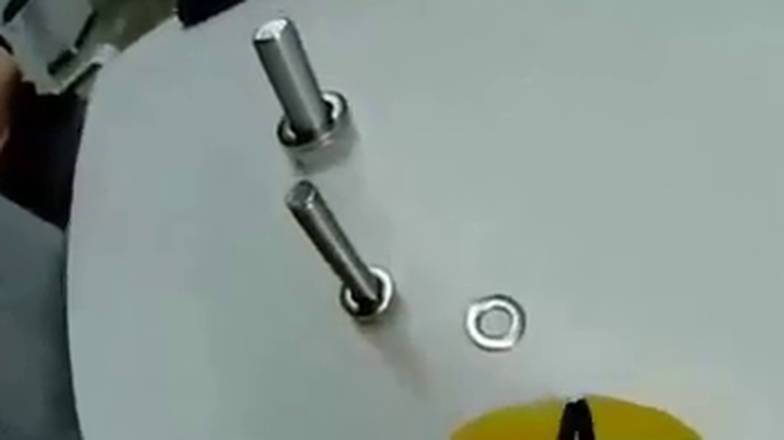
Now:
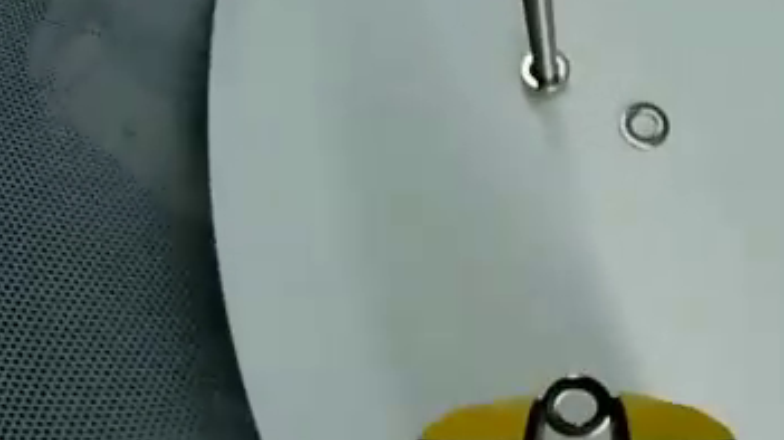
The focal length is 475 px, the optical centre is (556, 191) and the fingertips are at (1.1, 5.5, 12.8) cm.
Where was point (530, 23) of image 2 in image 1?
[322, 248]
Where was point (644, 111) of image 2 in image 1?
[493, 304]
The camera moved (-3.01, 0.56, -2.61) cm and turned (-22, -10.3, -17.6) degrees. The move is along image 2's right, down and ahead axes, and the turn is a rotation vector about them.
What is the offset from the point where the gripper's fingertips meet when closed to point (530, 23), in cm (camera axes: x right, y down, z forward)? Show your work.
Same point in image 1: (322, 248)
Lens distortion: too large to triangulate
Depth ≈ 15.2 cm
Right of the camera ≈ -0.9 cm
Down from the camera ≈ -5.6 cm
From the fingertips = (right, down, depth) − fingertips = (-0.9, -5.6, 15.2) − (1.1, 5.5, 12.8) = (-2.0, -11.1, 2.4) cm
Between the fingers? no
